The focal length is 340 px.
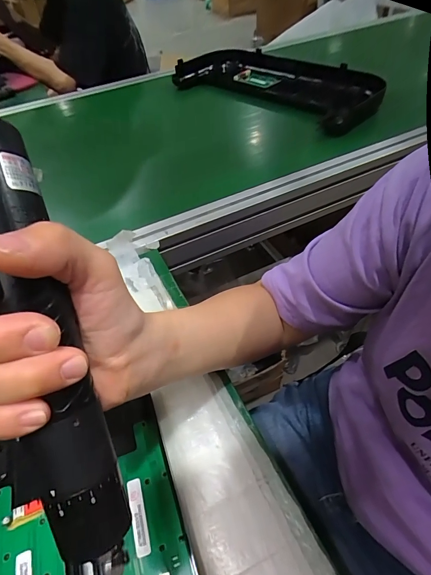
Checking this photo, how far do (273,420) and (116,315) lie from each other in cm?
36.6

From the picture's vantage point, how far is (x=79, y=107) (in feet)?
2.82

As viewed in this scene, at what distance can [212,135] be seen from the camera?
1.00 m

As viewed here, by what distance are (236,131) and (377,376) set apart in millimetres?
917

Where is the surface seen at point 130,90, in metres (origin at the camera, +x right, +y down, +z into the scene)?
(-0.221, -0.510, 0.880)

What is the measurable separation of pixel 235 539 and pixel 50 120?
3.209ft

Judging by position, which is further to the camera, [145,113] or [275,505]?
[145,113]

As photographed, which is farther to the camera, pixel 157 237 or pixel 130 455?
pixel 157 237

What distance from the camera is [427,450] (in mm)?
265

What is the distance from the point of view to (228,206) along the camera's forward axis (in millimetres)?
511

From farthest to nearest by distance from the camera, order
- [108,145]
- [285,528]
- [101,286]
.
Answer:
[108,145], [285,528], [101,286]

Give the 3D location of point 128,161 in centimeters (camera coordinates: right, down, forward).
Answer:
(-27.2, -39.4, 105.7)

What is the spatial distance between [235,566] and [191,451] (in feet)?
0.27

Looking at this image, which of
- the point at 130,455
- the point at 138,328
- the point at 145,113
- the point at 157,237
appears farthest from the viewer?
the point at 145,113

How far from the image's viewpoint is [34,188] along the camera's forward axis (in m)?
0.15

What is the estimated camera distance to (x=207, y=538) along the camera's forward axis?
0.24 metres

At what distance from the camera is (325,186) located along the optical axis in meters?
0.55

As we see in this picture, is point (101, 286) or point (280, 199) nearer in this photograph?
point (101, 286)

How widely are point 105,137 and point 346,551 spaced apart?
1.03 metres

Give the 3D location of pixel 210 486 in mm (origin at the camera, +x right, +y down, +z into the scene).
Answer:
(-4, 157, 267)

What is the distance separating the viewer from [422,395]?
25.1 centimetres

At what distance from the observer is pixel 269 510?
257mm

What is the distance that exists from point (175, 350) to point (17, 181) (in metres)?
0.13
